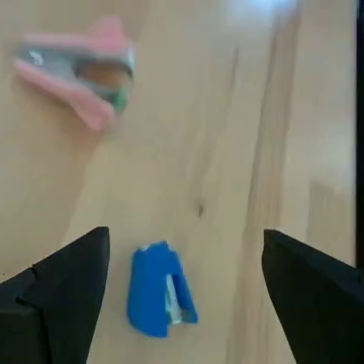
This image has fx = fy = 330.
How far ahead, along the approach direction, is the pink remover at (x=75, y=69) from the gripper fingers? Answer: 78 mm
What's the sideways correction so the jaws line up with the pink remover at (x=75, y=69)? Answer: Left: 50 mm
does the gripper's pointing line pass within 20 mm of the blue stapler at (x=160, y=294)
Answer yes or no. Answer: No
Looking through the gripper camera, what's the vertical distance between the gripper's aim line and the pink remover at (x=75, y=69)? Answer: Up: 54 mm
